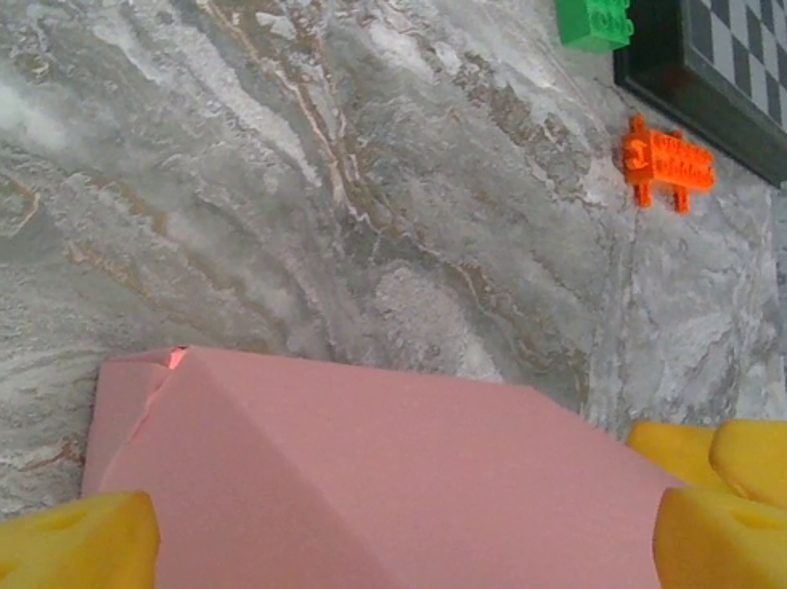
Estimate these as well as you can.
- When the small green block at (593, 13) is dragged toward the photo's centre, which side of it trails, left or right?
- right
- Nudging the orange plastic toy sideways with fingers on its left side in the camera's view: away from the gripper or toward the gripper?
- away from the gripper
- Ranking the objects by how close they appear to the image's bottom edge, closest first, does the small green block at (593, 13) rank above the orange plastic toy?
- no
